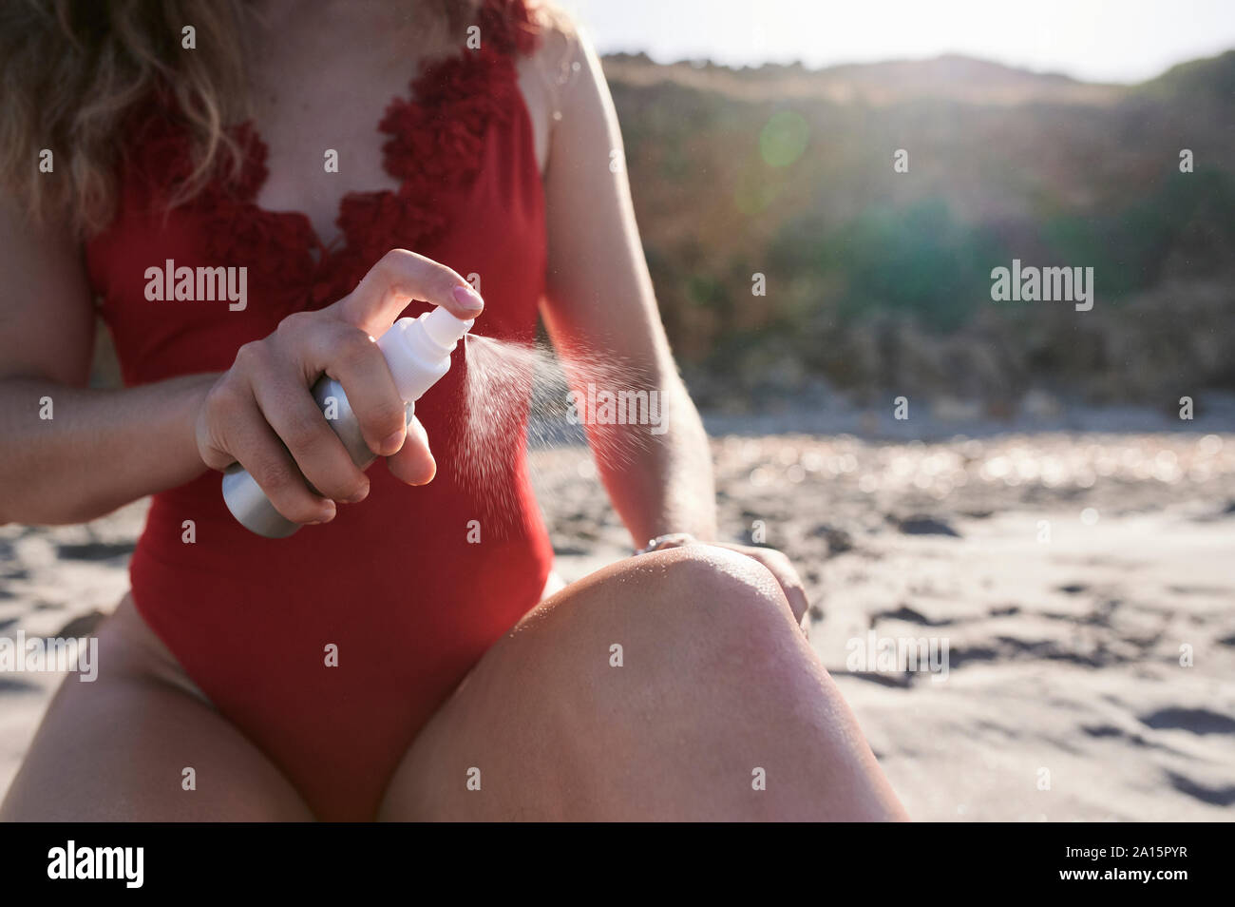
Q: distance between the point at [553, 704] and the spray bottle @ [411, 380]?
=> 19.4 centimeters
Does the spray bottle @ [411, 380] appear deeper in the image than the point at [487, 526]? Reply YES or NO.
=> NO
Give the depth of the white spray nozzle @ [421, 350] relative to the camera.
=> 64.3 centimeters
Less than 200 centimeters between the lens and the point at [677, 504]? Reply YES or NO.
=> YES
